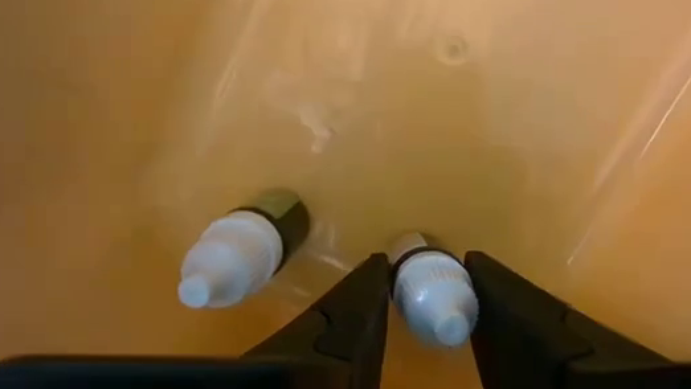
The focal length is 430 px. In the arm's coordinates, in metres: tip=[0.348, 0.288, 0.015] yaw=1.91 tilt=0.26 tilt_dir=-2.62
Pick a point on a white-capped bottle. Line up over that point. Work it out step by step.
White-capped bottle: at (433, 301)
Going straight down, the gripper lands at: (428, 268)
Offset right in the picture ≈ -0.001 m
Offset up in the picture ≈ 0.000 m
Picture right, in the arm's axes = (cos(yaw), sin(yaw)) = (cos(1.91), sin(1.91)) = (-0.333, 0.943)
Picture up, in the arm's axes = (-sin(yaw), cos(yaw)) = (-0.943, -0.333)
Move = offset right × picture right + offset up × picture up = -0.001 × (-0.333, 0.943) + 0.000 × (-0.943, -0.333) = (0.000, -0.001) m
Target = tip + move = (0.348, 0.288) + (0.000, -0.001) = (0.348, 0.287) m
Length of the move = √(0.000² + (-0.001)²) = 0.001 m
Lined up before the move (within 0.02 m)? 0.001 < 0.02, so yes
